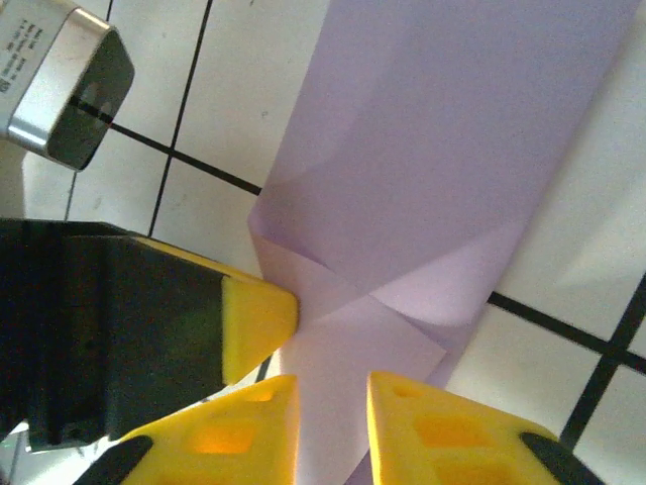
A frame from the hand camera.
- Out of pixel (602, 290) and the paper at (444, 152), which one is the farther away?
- The paper at (444, 152)
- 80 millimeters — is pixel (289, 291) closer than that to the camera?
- Nope
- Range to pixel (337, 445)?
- ~14.3 centimeters
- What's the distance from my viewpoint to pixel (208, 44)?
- ~19.1 centimeters
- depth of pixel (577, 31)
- ~10.4 centimeters
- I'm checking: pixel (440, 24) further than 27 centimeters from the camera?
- Nope
